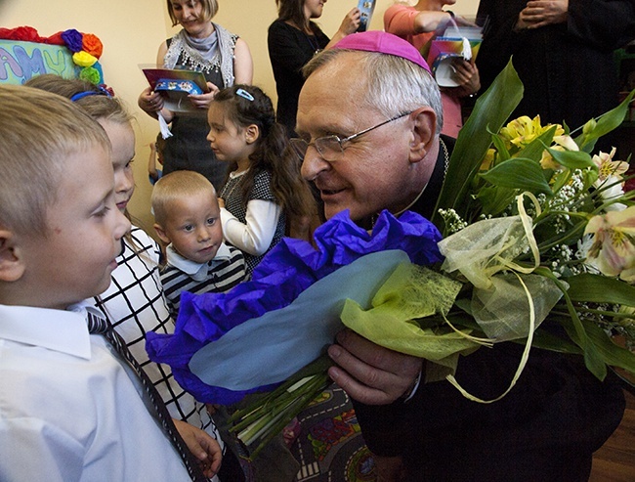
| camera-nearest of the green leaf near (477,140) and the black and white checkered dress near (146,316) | The green leaf. |
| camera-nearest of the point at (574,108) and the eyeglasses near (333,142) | The eyeglasses near (333,142). |
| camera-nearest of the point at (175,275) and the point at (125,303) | The point at (125,303). |
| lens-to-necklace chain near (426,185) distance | 110.1 centimeters. |
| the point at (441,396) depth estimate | 97.6 centimeters. |
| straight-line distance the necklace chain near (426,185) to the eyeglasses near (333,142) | 16.5 centimeters. |
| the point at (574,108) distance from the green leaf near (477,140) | 81.8 centimeters. |
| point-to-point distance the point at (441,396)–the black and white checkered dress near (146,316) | 43.3 centimeters. |
